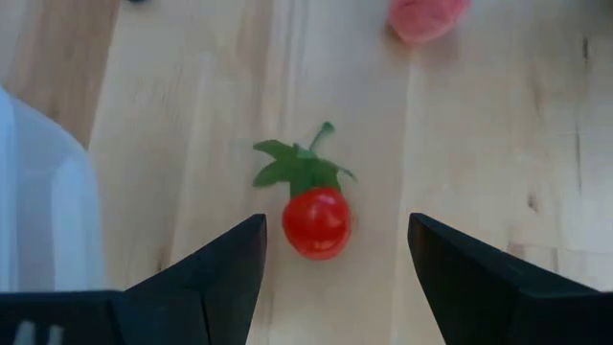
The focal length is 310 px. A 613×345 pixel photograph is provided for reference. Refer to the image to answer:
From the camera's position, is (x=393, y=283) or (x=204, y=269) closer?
(x=204, y=269)

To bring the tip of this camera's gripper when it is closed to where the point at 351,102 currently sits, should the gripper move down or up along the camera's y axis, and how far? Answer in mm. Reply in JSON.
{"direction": "up", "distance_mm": 50}

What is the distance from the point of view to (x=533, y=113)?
5.29 inches

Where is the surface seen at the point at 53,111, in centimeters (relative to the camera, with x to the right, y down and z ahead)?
(-11.4, -2.8, 13.6)

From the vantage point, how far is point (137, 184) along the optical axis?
13.0 cm

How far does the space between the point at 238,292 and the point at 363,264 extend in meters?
0.06

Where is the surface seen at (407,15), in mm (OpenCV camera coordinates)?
(39, -63, 123)

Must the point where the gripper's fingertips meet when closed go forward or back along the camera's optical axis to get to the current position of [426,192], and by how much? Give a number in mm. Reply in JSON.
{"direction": "forward", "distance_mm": 20}

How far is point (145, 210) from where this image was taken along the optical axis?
0.423 ft

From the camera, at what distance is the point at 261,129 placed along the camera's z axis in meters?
0.13

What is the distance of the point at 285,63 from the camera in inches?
5.45

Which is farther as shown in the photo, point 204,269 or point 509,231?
point 509,231

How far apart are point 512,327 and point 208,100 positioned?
0.424ft

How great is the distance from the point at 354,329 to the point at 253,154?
8.2cm

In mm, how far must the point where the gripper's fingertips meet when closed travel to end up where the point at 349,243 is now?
21

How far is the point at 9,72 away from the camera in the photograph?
139 mm

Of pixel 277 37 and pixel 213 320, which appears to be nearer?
pixel 213 320

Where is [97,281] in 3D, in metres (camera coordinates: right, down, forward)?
(-0.087, 0.043, 0.125)

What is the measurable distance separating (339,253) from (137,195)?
0.289 feet

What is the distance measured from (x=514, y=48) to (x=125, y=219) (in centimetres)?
18.6

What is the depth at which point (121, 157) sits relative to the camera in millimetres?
132

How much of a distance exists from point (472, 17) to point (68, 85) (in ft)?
0.61

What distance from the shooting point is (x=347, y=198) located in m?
0.13

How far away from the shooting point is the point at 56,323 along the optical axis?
0.04m

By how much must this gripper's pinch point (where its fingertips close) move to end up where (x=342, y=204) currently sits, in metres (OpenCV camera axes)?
(0.001, -0.007, 0.006)
